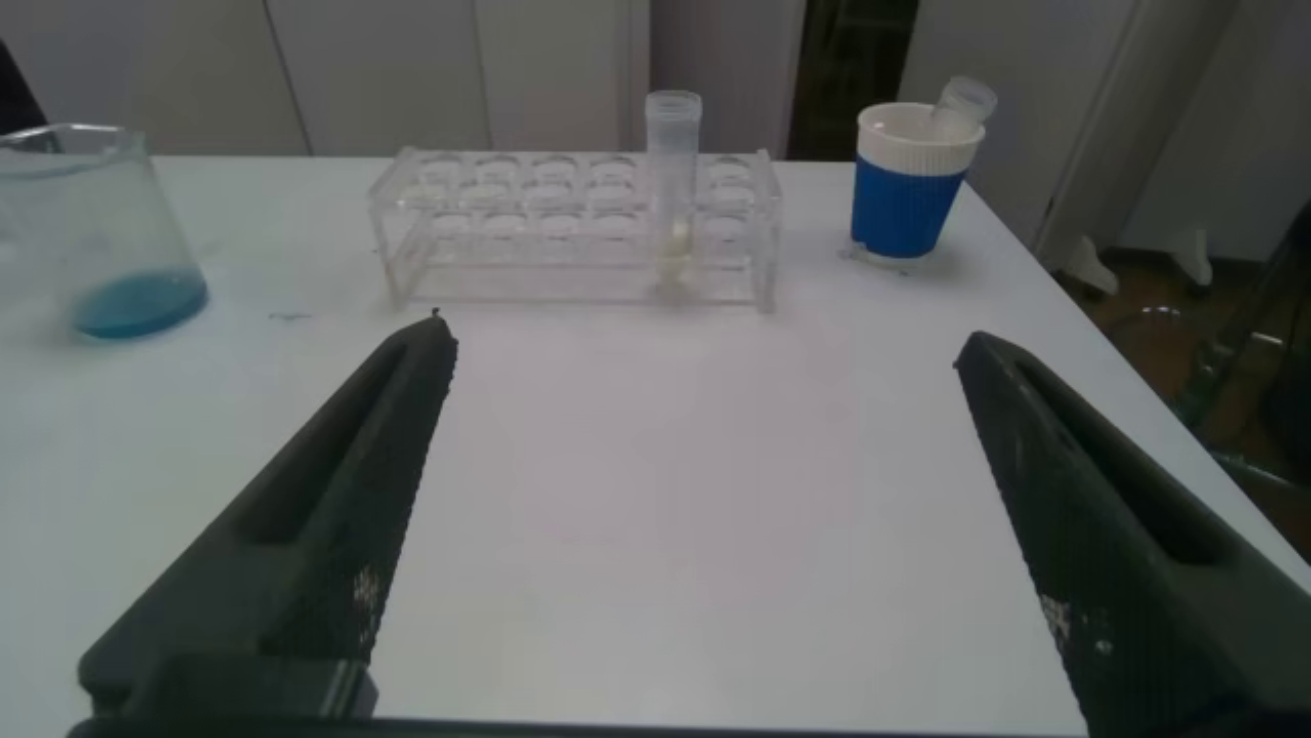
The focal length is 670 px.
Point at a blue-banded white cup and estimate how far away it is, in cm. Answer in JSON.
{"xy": [916, 150], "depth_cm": 40.0}
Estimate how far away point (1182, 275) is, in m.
1.751
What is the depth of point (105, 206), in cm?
34.4
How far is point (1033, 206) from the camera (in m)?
1.523
